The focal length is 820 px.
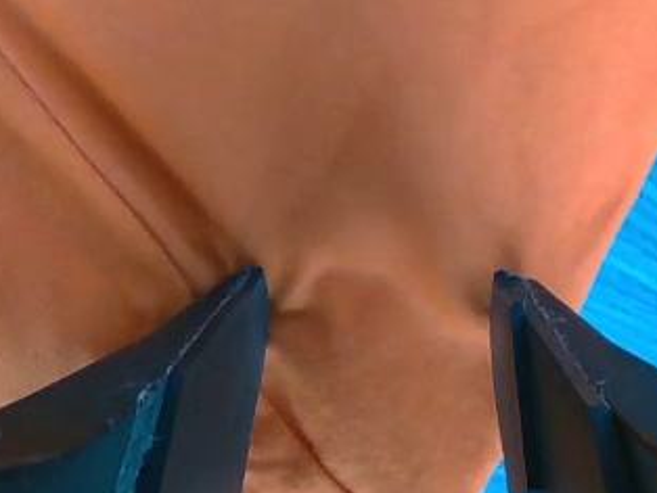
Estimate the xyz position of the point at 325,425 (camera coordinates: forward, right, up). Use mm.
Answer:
(162, 0, -35)

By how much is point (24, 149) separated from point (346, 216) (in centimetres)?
5.3

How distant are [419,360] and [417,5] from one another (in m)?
0.071

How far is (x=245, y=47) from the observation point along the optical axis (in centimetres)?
12.1

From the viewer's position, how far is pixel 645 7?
0.142 metres

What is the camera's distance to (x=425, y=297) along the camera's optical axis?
156 millimetres

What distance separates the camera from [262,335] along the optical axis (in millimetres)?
148

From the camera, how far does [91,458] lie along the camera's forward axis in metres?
0.071

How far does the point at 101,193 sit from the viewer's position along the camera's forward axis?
126 millimetres

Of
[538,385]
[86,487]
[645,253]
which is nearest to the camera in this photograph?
[86,487]

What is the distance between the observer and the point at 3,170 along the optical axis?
11.9 cm

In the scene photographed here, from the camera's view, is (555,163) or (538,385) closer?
(538,385)

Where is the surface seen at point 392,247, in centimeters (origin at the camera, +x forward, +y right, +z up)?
(14.8, 1.2, 0.0)

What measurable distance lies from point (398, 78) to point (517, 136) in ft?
0.090

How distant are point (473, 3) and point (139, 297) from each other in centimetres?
7.2

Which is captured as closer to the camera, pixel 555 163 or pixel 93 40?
pixel 93 40

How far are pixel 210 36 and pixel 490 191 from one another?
0.060 meters

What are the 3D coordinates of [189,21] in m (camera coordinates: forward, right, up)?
(0.116, -0.020, 0.032)

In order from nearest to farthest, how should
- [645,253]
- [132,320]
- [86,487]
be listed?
[86,487], [132,320], [645,253]

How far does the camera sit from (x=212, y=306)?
126 mm

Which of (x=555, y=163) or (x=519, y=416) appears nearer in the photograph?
(x=519, y=416)

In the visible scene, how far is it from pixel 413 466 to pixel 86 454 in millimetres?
112

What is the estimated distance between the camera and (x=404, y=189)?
0.468 feet
